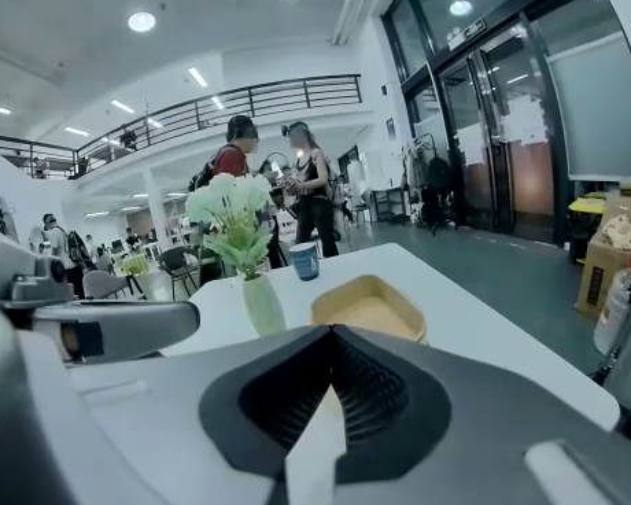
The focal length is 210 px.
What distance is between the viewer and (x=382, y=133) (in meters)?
3.878

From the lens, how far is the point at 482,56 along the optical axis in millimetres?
1381

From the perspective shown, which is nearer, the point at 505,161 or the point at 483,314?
the point at 483,314

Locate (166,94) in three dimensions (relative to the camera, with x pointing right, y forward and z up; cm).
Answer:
(-372.8, 361.4, 364.5)

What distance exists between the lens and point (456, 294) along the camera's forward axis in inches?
13.59

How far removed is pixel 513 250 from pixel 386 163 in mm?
3125

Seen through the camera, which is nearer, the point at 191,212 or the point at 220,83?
the point at 191,212

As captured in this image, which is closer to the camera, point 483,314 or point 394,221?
point 483,314

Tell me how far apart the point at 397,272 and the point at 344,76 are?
5416 millimetres

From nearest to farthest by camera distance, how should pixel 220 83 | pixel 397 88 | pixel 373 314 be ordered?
pixel 373 314 → pixel 397 88 → pixel 220 83

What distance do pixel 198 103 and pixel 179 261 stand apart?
12.075ft

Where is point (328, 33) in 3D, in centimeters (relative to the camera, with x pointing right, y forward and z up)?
(18.4, 336.4, 517.1)

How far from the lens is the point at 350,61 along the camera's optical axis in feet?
12.477

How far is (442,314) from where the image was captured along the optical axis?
0.311 m

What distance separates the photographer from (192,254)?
8.925 feet

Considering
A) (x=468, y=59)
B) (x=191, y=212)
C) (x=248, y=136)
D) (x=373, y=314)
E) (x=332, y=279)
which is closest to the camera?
(x=191, y=212)

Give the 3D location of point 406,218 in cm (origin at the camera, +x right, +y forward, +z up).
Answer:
(182.7, 388.1, 65.1)

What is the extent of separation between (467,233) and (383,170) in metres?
2.488

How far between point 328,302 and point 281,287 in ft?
0.905

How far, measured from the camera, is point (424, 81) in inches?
98.34

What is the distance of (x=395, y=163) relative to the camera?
3.742m

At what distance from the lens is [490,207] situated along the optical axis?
2.225 m

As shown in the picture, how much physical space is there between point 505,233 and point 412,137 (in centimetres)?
241.6
